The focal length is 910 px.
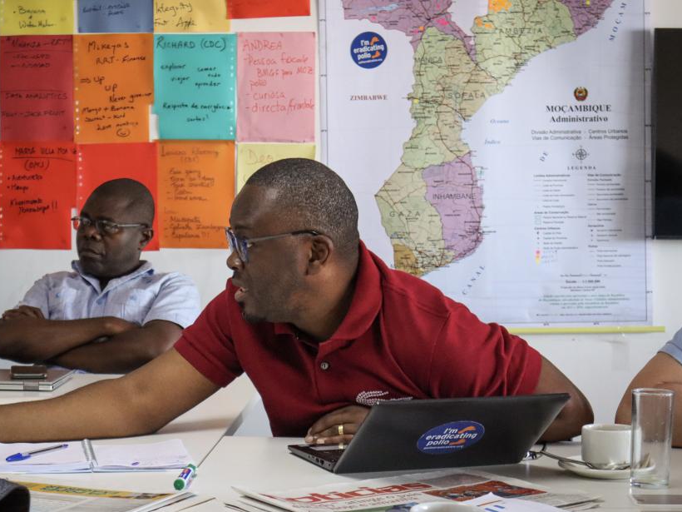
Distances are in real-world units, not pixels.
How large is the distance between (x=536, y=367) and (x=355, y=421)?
14.0 inches

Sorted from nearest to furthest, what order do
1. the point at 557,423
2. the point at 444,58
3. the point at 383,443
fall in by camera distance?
1. the point at 383,443
2. the point at 557,423
3. the point at 444,58

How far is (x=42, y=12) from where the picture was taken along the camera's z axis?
3672 millimetres

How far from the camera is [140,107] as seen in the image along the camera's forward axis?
3.66 m

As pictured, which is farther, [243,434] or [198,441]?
[243,434]

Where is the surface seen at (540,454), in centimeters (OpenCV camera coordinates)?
(36, 36, 169)

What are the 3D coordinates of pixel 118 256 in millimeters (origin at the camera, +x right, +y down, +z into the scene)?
(-774, 0, 3158)

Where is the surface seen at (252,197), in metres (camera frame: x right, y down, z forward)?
(-0.17, -0.11, 1.76)

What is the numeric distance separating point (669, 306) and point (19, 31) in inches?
111

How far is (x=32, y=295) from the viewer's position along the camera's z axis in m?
3.16

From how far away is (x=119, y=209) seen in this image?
3.22m

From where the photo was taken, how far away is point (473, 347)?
1.75 meters

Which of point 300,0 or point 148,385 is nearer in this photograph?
point 148,385

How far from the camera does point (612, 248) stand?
3.62 m

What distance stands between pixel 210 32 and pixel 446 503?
2810 millimetres

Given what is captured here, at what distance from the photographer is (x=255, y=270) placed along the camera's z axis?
1774 mm

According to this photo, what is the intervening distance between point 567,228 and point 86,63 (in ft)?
6.67

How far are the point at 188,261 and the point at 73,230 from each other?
490 mm

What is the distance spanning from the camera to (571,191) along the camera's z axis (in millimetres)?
3616

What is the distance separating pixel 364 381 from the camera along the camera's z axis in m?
1.81

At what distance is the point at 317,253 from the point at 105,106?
85.0 inches

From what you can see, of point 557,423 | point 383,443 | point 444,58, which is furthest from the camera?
point 444,58

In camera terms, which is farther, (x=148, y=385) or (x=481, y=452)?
(x=148, y=385)
